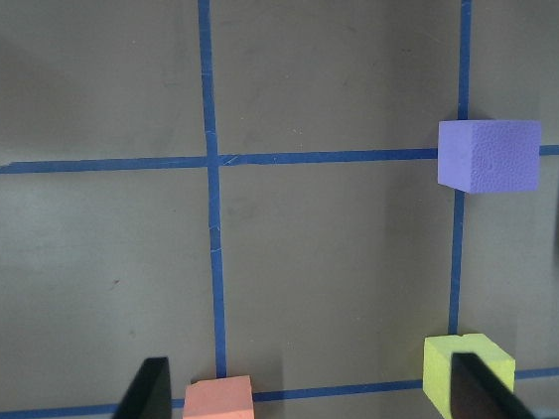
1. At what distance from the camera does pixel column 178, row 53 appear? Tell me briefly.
The depth of pixel column 178, row 53 is 39.9 centimetres.
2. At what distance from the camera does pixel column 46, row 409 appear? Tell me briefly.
The depth of pixel column 46, row 409 is 44.7 centimetres.
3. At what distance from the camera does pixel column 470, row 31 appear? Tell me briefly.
The depth of pixel column 470, row 31 is 42.4 centimetres.
